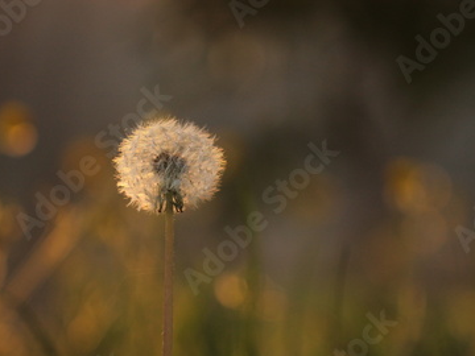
Q: Which is farther away in this picture, point [180, 140] or point [474, 323]?
A: point [474, 323]
Q: Straight-line distance, the white dandelion puff seen at [168, 166] to point [180, 140]?
A: 16 mm
Q: What is the depth value of the white dandelion puff?
A: 486 mm
Q: How long would a straight line from point [441, 348] to point [474, 323] be?
A: 71 mm
